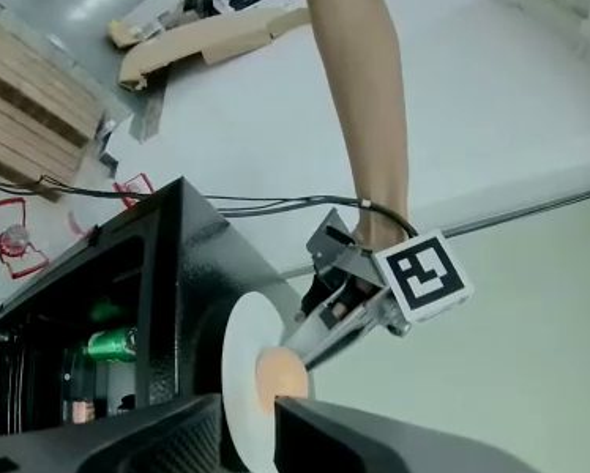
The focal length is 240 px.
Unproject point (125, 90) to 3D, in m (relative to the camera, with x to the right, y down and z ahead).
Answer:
(-0.879, -0.859, 1.034)

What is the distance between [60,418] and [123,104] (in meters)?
1.409

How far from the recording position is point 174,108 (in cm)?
113.1

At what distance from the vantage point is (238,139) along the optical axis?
36.56 inches

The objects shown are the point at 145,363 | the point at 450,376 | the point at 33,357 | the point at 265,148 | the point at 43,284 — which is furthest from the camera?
the point at 265,148

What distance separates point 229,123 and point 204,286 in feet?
3.263

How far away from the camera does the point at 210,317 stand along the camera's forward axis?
153 mm

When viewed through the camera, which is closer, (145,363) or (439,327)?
(145,363)

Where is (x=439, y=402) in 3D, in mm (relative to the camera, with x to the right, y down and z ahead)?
(446, 455, 565)

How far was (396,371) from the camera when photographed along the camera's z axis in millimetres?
637

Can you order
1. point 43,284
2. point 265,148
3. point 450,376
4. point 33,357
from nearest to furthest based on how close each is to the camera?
point 43,284 < point 33,357 < point 450,376 < point 265,148

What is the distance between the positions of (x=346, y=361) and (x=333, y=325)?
566 mm

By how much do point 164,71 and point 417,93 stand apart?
61.10 inches

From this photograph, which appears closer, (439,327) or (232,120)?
(439,327)

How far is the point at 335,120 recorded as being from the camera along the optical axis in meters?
0.848

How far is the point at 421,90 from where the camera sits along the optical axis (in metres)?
0.769

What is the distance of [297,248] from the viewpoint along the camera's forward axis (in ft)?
2.281

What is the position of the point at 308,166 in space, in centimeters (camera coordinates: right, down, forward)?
(4.7, -23.0, 79.2)

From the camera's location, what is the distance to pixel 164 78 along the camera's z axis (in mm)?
1310

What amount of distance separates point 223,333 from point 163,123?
1.314 metres

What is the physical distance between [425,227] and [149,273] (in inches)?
28.92

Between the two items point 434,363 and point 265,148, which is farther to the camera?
point 265,148

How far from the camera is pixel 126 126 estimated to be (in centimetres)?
101.0
